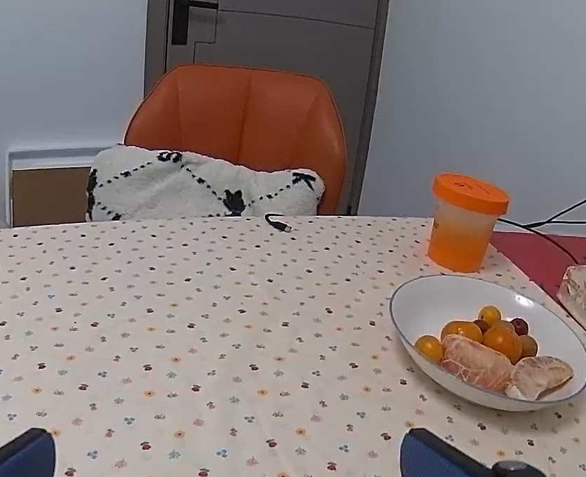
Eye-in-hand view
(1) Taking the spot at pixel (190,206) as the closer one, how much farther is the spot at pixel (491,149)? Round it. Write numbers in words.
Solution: forty-three centimetres
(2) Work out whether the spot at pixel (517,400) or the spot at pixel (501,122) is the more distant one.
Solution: the spot at pixel (501,122)
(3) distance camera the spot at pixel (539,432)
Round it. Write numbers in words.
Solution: thirty-nine centimetres
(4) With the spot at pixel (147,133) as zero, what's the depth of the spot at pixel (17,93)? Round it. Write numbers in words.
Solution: fifty-one centimetres
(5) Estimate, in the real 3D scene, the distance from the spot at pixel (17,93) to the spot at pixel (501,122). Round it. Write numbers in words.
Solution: one hundred fifty-five centimetres
